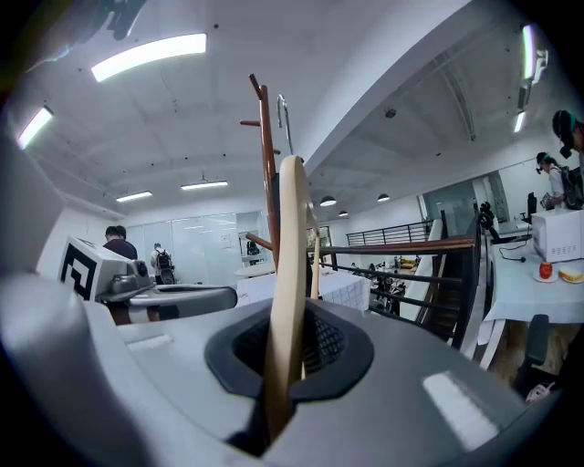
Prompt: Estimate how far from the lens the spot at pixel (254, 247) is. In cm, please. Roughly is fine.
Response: 518 cm

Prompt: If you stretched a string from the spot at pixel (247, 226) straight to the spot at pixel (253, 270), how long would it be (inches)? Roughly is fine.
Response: 110 in

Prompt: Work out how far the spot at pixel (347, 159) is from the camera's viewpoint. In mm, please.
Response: 3788 mm

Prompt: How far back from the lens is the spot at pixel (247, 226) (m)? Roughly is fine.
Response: 4.70 m

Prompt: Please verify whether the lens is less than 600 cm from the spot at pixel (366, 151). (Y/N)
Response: Y

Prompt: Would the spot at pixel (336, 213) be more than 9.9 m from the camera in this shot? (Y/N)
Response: N

